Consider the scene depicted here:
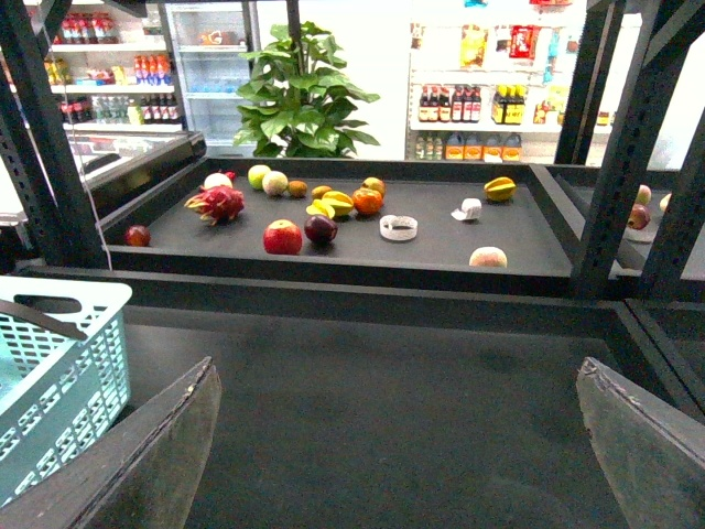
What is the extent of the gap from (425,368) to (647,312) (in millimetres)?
396

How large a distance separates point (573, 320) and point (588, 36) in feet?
4.12

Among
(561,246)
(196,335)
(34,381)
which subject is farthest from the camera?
(561,246)

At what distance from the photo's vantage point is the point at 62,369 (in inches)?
19.28

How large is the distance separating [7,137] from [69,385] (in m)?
0.55

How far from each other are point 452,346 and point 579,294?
0.25 m

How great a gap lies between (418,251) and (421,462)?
584 millimetres

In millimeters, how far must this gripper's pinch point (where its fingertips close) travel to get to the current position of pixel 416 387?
624

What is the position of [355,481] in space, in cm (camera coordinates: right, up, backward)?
(0.3, -27.1, -56.0)

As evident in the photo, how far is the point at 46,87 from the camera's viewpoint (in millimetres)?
801

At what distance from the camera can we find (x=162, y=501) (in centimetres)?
7.6

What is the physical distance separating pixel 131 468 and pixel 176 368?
0.73m

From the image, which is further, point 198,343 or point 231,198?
point 231,198

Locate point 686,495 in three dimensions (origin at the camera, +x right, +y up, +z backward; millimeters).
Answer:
(53, -36, -70)

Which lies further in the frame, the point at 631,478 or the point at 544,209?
the point at 544,209

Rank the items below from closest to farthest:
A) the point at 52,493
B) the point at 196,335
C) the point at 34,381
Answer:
the point at 52,493 < the point at 34,381 < the point at 196,335

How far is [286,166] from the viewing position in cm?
158.3

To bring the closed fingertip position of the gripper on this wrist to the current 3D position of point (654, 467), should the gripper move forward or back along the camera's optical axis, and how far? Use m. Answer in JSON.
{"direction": "back", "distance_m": 0.025}

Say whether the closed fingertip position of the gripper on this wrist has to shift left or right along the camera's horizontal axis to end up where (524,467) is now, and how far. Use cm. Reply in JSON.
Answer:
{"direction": "right", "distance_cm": 21.9}

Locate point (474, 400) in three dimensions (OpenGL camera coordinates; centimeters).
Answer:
(18.6, -20.0, -67.0)

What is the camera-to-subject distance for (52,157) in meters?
0.84

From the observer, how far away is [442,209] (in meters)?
1.29

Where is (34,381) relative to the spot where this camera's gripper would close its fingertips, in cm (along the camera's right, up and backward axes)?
(-33.7, -9.3, -34.9)

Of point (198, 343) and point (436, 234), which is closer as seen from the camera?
point (198, 343)

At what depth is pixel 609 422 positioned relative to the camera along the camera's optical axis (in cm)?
8.6

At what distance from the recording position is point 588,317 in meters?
0.77

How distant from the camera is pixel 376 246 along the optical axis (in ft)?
3.61
